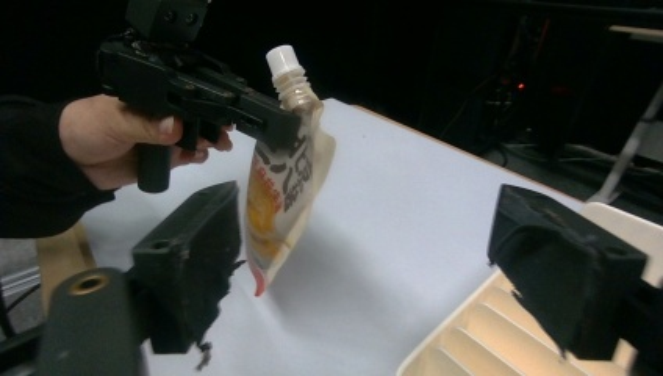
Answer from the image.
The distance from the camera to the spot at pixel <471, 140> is 1.703 meters.
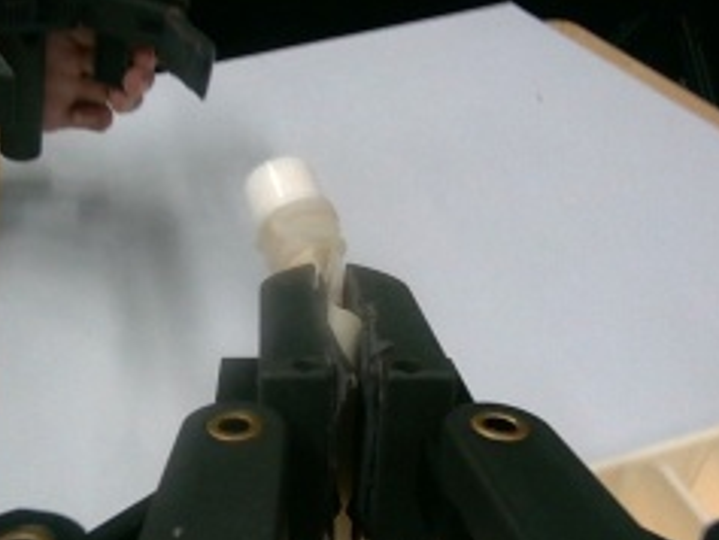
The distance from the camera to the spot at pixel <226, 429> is 0.071 meters.
